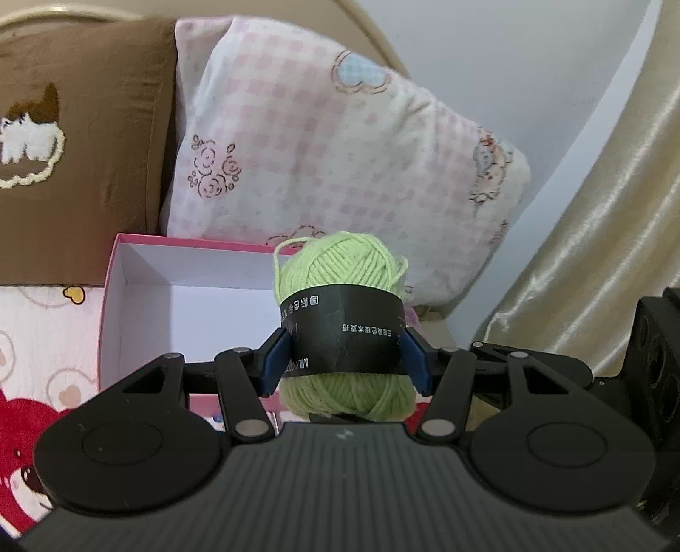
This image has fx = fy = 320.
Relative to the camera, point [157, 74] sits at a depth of 26.1cm.
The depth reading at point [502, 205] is 55.3cm.
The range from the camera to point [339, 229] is 47.8cm.
